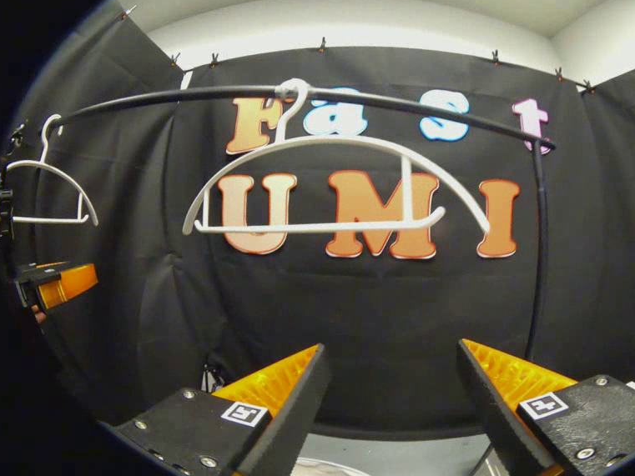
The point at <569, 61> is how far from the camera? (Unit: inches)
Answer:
That's 31 in.
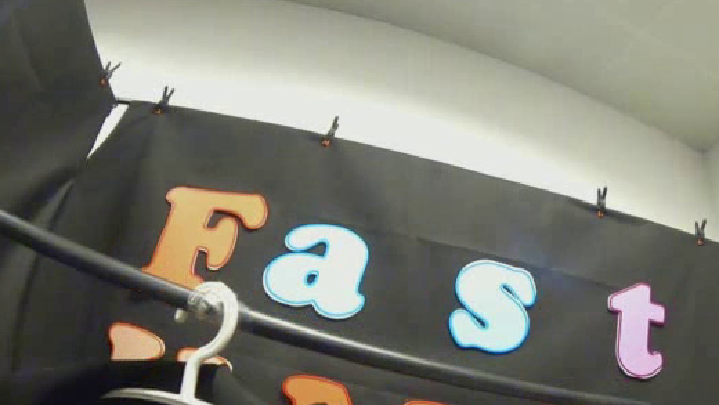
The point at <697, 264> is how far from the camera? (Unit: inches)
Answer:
That's 38 in.
